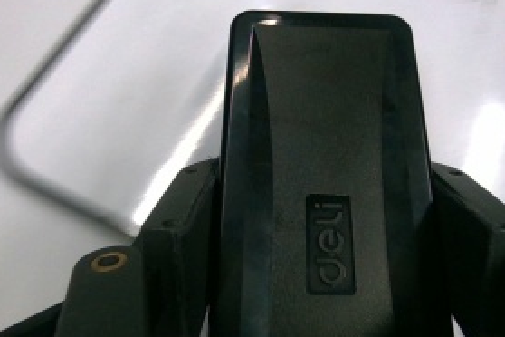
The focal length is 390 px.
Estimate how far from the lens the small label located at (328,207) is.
Close to 7.9 cm.
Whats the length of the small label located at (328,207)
Maybe 1.9 cm.
